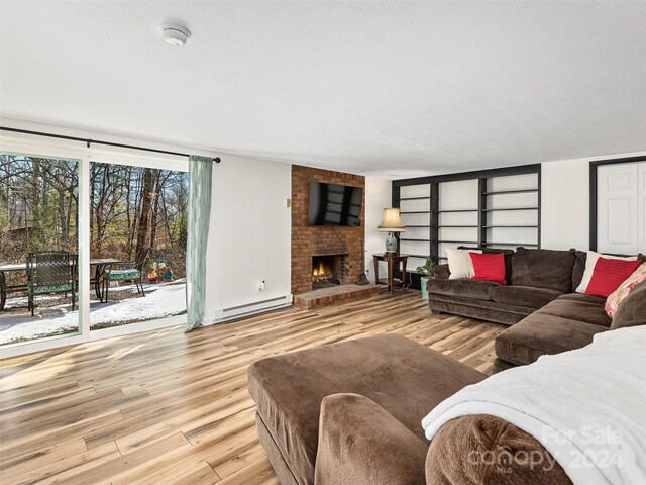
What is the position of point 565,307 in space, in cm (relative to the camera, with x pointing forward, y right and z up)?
(307, 227, -61)

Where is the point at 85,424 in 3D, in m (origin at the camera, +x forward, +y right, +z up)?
(2.08, -1.50, -1.15)

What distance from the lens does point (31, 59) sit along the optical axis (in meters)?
1.95

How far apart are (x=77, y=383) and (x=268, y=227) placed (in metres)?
2.87

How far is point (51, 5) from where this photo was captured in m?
1.50

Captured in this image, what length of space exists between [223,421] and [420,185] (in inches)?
221

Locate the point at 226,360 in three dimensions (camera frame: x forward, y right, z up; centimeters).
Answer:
(307, -90, -110)

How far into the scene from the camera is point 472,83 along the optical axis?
227 cm

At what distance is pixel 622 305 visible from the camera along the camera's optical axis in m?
2.09

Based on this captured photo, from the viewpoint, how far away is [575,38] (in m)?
1.73

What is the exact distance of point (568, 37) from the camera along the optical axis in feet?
5.63

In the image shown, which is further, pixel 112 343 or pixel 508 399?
pixel 112 343

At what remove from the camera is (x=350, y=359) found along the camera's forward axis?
71.9 inches

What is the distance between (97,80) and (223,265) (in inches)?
101

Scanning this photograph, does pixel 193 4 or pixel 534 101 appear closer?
pixel 193 4

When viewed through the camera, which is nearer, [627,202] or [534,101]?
[534,101]

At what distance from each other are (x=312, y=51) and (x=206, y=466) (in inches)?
90.9

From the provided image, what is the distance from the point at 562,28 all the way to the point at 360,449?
6.89 feet

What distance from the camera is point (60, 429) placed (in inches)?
79.8

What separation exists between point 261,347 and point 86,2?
2.90 meters

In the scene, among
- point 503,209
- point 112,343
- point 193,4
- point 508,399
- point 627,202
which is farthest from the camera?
point 503,209

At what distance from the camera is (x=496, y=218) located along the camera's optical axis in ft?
18.3

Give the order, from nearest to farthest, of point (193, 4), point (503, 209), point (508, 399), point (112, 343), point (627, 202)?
1. point (508, 399)
2. point (193, 4)
3. point (112, 343)
4. point (627, 202)
5. point (503, 209)
